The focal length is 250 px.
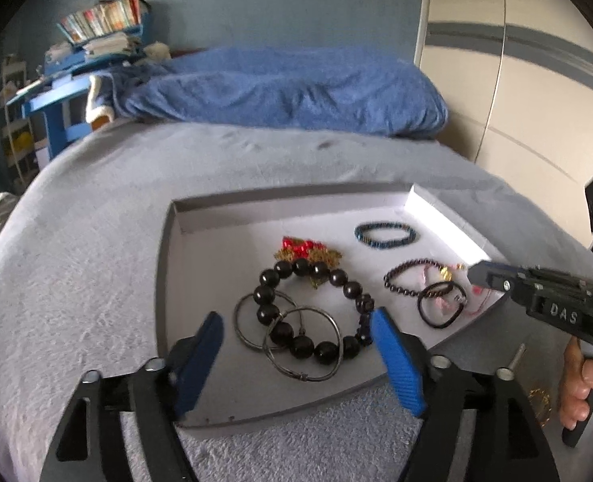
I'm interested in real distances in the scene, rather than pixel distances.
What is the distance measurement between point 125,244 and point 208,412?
17.7 cm

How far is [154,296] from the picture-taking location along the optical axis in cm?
11.5

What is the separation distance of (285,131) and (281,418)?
703 mm

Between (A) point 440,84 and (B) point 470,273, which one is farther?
(A) point 440,84

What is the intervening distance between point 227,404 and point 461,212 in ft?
1.362

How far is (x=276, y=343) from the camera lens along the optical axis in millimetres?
135

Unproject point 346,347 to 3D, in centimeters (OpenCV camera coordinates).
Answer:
(2.9, 6.2, 13.3)

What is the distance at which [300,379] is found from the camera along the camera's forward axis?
4.91 inches

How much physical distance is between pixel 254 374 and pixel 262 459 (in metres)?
0.051

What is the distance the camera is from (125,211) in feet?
0.805

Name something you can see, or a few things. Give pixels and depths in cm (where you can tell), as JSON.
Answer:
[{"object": "black bead bracelet", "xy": [311, 307]}, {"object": "tray", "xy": [170, 266], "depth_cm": 15.8}]

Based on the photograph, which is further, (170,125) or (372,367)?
(170,125)

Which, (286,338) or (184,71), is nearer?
(286,338)

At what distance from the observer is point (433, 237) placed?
26.0 cm

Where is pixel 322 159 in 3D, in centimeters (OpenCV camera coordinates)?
(4.7, -15.1, 43.7)

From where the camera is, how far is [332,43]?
1267 millimetres

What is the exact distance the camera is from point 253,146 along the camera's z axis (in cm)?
46.4

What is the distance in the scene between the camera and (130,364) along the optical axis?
0.372 feet
